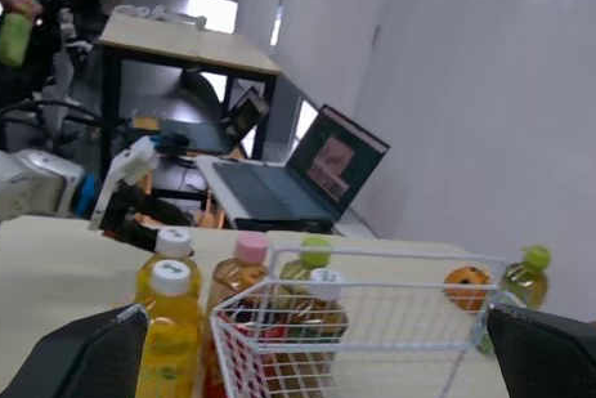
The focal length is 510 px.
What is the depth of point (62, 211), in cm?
52.8
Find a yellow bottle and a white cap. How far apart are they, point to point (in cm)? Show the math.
Yellow bottle: at (169, 367), depth ≈ 41.5 cm
White cap: at (169, 274), depth ≈ 39.0 cm
Gap across the image ≈ 7.7 cm
Depth gap = 41.5 − 39.0 = 2.5 cm
Straight-line distance = √(gap across the image² + depth gap²) = √(7.7² + 2.5²) = 8.1 cm
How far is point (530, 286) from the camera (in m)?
0.616
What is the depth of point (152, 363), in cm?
41.0
